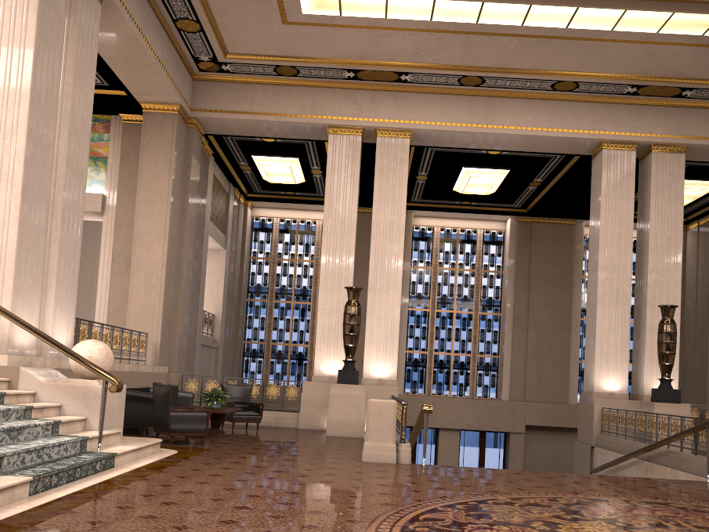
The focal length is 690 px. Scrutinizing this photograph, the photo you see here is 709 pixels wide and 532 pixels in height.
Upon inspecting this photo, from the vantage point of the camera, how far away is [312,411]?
1370 centimetres

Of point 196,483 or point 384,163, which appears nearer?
point 196,483

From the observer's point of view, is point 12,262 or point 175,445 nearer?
point 12,262

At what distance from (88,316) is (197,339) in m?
7.02

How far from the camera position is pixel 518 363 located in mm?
20722

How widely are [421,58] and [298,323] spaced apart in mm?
10224

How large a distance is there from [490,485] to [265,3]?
8949mm

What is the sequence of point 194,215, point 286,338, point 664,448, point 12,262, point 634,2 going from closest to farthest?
point 12,262 → point 664,448 → point 634,2 → point 194,215 → point 286,338

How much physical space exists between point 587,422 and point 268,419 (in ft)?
21.6

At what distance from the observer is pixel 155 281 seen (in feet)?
45.2

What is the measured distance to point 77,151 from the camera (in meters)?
9.63

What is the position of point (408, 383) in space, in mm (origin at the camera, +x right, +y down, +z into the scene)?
(1690, 3665, 21293)

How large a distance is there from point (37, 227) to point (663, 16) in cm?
1019

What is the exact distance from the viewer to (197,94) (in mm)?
14954

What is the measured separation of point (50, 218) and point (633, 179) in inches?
446

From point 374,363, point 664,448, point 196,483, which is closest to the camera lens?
point 196,483

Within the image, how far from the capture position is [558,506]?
611cm

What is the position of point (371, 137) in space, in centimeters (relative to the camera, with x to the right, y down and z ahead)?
(38, -278, 1546)

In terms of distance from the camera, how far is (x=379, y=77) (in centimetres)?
1455

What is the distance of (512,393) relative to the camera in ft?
67.5

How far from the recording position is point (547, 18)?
477 inches

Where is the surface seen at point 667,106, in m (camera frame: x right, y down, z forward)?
(6.52, -3.30, 14.76)
